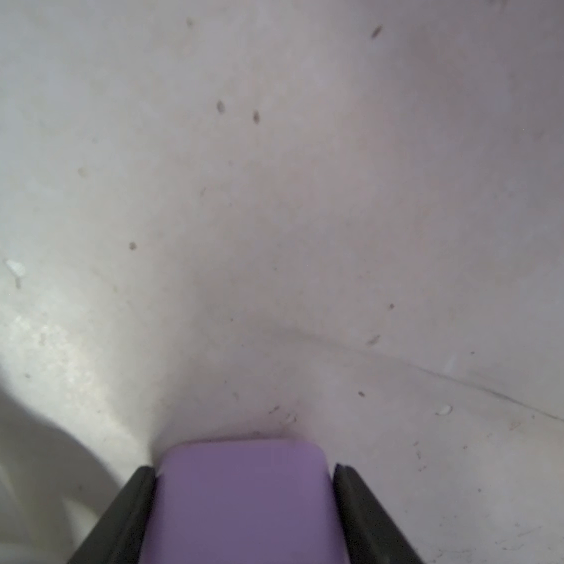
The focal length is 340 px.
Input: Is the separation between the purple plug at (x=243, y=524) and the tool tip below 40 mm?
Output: Yes
